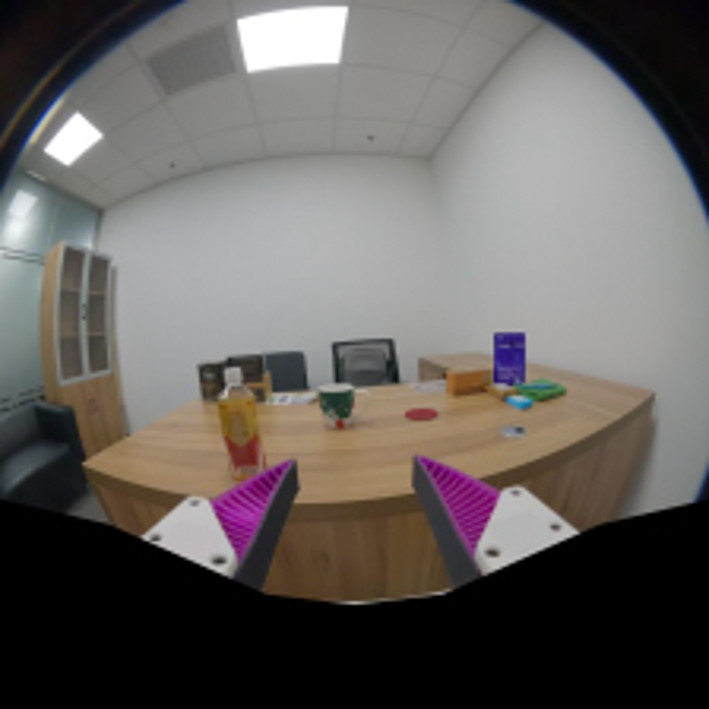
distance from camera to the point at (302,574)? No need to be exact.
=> 0.4 m.
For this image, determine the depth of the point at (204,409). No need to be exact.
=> 0.8 m.
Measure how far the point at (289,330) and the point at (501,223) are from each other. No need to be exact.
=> 1.6 m.
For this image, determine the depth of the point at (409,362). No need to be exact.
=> 2.2 m.
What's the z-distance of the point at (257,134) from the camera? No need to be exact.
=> 1.5 m.
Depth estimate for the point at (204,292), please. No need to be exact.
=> 1.9 m.
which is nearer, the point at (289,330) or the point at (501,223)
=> The point at (501,223).
